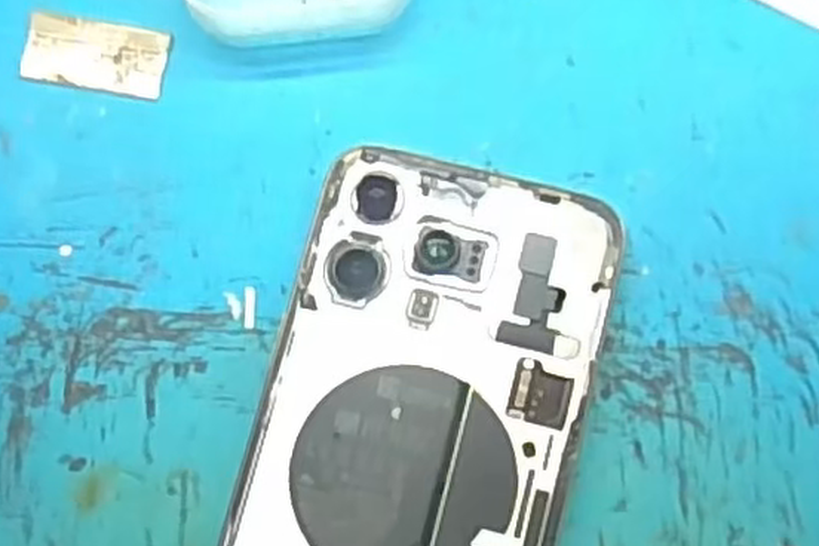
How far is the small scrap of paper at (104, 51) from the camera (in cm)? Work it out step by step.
Edge pixels: (24, 42), (167, 67)
Physical size: about 3.9 cm
Size in pixels = sqrt((167 - 24)^2 + (67 - 42)^2) = 145 px
Focal length: about 930 px
Depth = focal length * physical size / size in pixels = 930 * 3.9 / 145 = 25.0 cm
